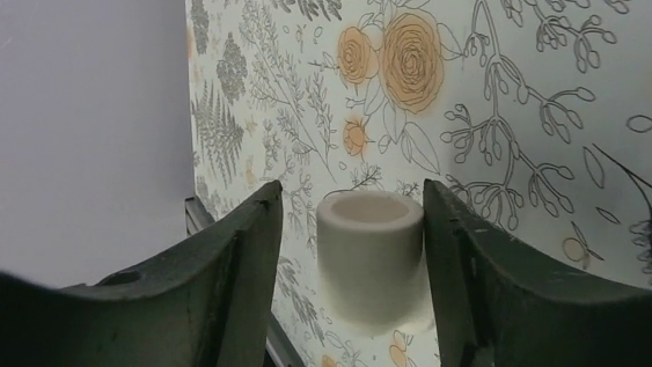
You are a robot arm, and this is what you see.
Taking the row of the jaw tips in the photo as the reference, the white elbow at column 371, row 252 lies below it.
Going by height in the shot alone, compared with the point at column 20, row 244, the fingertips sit higher.
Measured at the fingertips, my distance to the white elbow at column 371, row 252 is 0.022 m.
